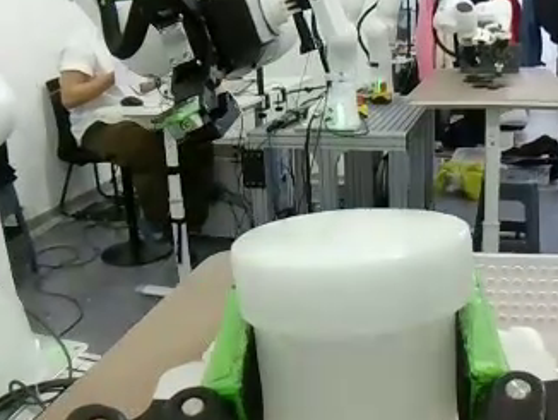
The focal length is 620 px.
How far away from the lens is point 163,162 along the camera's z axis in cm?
262.1

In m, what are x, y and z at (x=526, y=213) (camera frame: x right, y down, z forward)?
(1.154, 0.024, 2.744)

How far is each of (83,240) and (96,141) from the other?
33.08 inches

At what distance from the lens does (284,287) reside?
12.1 centimetres

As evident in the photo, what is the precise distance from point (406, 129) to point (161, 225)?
1.406m

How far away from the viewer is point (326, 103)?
7.355 ft

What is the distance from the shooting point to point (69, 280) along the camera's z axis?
282.4cm

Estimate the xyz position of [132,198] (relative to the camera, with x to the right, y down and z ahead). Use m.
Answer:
(-0.710, -0.053, 2.949)

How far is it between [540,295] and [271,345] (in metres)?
0.454

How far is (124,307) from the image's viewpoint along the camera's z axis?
2548 millimetres

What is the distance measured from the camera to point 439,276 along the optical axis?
4.71 inches

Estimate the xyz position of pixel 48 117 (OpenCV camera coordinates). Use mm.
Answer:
(-1447, -557, 3672)

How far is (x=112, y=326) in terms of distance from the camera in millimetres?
2375

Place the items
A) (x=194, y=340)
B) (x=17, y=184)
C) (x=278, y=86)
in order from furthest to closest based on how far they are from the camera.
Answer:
(x=17, y=184), (x=278, y=86), (x=194, y=340)

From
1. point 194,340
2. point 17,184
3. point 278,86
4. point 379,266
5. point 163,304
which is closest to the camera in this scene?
point 379,266

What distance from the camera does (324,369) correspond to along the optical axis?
12.3cm

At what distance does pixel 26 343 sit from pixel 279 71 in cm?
214.2

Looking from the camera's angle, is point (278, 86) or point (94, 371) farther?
point (278, 86)

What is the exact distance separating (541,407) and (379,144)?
6.711ft

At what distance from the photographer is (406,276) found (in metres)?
0.117

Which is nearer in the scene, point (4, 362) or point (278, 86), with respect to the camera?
point (4, 362)

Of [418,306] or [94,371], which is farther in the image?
[94,371]
